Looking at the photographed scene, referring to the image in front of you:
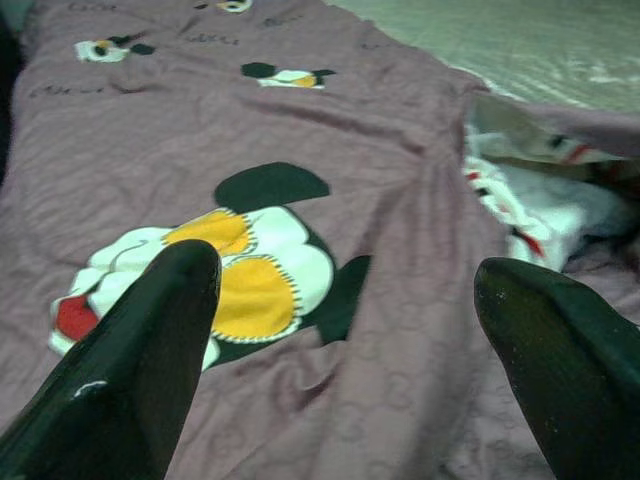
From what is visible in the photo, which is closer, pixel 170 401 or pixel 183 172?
pixel 170 401

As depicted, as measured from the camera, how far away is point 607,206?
32.3 cm

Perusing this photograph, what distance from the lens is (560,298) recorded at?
0.239 feet

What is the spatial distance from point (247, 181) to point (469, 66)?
534 mm

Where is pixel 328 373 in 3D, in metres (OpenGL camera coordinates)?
(0.003, -0.070, -0.213)

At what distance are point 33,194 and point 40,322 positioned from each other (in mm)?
176

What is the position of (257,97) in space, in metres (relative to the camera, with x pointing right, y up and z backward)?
(-0.085, 0.186, -0.531)

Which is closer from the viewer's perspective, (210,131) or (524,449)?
(524,449)

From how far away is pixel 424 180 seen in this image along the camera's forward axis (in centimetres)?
29.8

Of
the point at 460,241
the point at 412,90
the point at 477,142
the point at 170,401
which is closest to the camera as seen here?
the point at 170,401

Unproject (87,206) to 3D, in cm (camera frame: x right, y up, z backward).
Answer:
(-21.6, 3.0, -37.3)

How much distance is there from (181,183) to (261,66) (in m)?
0.330

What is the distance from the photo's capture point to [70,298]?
28.5 centimetres

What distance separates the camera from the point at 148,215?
1.184 feet

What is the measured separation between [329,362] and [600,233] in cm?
25.4

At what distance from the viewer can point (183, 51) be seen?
27.40 inches

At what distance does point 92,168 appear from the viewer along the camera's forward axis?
41.9 cm

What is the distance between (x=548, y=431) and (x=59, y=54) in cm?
85.7

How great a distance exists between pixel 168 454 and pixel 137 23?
0.935 m

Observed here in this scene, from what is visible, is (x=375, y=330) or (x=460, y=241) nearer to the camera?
(x=375, y=330)

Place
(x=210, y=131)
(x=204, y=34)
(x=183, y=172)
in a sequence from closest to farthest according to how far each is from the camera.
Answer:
(x=183, y=172), (x=210, y=131), (x=204, y=34)

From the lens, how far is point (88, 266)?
0.313 m

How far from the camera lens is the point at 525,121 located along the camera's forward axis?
0.323 metres
